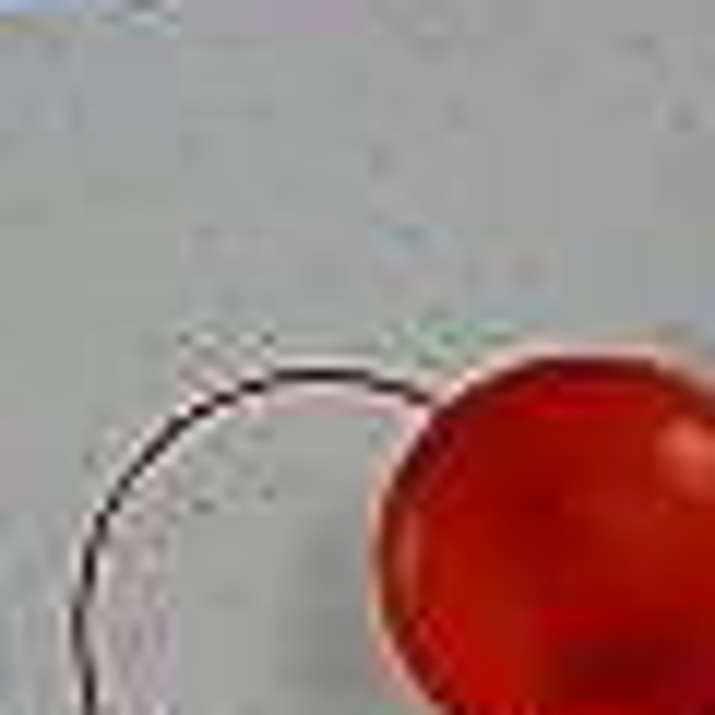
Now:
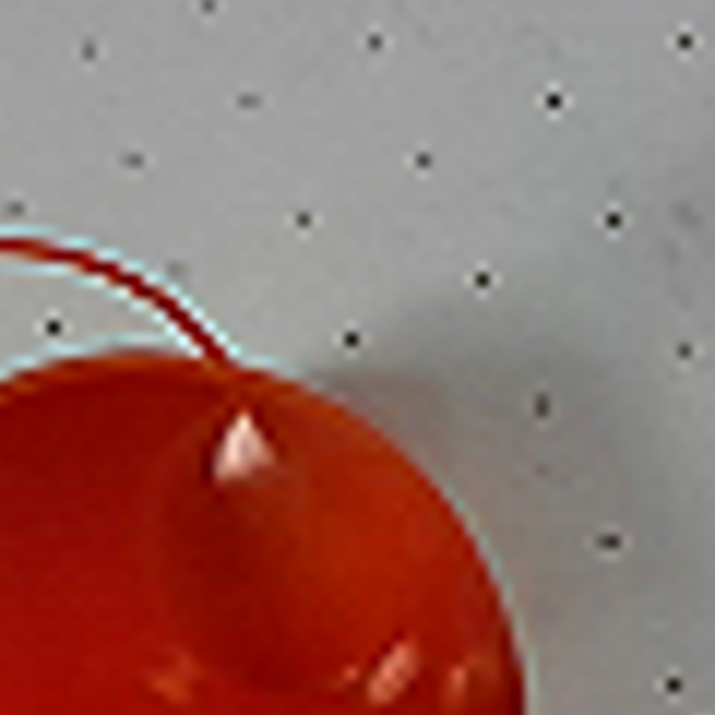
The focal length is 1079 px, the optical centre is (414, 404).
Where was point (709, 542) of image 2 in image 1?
out of view
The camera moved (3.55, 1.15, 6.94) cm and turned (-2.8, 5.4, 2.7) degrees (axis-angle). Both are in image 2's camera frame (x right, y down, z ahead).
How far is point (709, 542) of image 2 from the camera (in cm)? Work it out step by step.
In image 1: out of view, so can't triangulate
Depth by eye ≈ 18.1 cm
